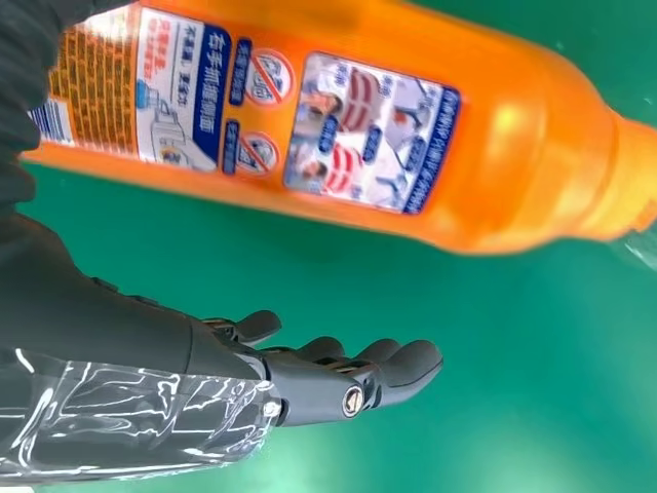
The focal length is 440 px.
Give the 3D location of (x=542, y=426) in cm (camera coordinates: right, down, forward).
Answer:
(12.3, 10.4, 24.8)

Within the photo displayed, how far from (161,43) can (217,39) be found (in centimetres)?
1.8

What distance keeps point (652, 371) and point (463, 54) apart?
21.0cm

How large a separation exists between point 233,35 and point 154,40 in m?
0.03

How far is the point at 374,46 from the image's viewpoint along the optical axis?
0.461 feet

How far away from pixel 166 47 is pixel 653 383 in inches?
11.30

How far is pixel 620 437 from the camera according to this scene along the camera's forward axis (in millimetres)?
245

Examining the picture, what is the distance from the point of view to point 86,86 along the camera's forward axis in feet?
0.48

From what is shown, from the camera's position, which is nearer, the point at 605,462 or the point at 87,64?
the point at 87,64

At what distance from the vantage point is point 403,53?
142 millimetres

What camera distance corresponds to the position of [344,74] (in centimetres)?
14.2

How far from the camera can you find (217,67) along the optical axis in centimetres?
14.3

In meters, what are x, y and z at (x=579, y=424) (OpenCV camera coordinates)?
(0.144, 0.102, 0.245)

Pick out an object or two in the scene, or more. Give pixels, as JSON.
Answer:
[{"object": "bottle", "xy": [371, 135]}]

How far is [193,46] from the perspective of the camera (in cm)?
14.1

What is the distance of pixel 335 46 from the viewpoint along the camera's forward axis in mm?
140
